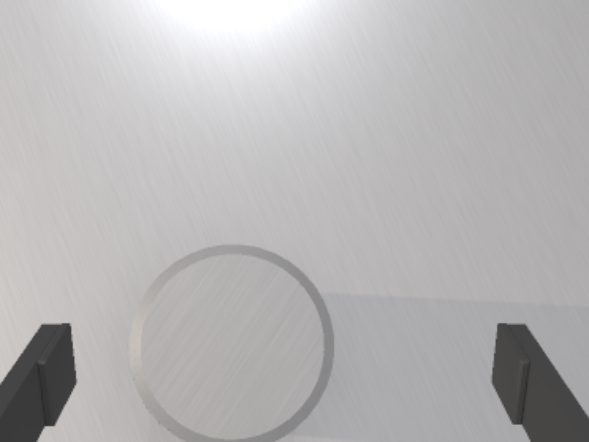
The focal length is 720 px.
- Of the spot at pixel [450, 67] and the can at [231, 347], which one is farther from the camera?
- The spot at pixel [450, 67], it's more distant.
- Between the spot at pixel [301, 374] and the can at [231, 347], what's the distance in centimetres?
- Best guess: 2.4 centimeters.
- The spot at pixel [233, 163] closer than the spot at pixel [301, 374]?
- No.
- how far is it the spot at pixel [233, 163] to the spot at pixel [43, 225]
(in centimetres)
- That's roughly 9.7 centimeters.
